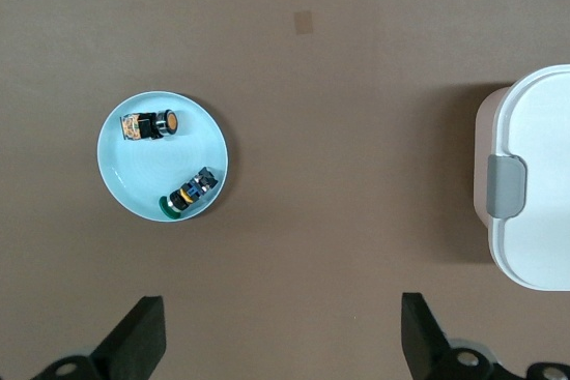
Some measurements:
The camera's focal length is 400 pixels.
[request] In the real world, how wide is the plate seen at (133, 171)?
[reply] 18.8 cm.
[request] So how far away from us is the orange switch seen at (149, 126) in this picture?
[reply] 53.5 cm.
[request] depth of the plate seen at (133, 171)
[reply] 57.7 cm.
